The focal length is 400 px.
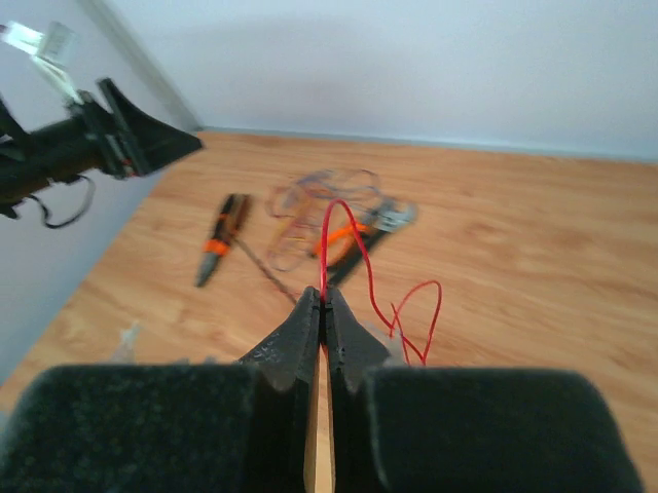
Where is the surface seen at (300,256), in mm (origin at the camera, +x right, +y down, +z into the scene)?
(-42, 20, 662)

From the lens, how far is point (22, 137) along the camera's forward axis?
1.238 ft

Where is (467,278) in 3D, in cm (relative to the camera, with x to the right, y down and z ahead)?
(18.9, 4.7, 53.4)

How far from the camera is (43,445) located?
1.17 inches

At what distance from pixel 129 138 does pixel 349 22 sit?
1.200ft

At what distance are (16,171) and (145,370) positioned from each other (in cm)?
44.6

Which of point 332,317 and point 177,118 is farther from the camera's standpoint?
point 177,118

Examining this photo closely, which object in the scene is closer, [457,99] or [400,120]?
[457,99]

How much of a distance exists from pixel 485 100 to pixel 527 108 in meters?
0.059

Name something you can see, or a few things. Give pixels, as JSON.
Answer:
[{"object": "stray red wire", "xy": [369, 275]}]

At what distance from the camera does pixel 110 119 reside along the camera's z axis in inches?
16.15

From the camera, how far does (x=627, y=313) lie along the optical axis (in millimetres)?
442

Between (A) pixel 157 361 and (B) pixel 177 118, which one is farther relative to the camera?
(B) pixel 177 118

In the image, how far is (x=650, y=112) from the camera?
0.497 metres

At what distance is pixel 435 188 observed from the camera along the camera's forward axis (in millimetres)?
636

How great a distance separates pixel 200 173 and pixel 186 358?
1.457ft

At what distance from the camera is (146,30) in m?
0.817

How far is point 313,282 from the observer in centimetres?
62.3
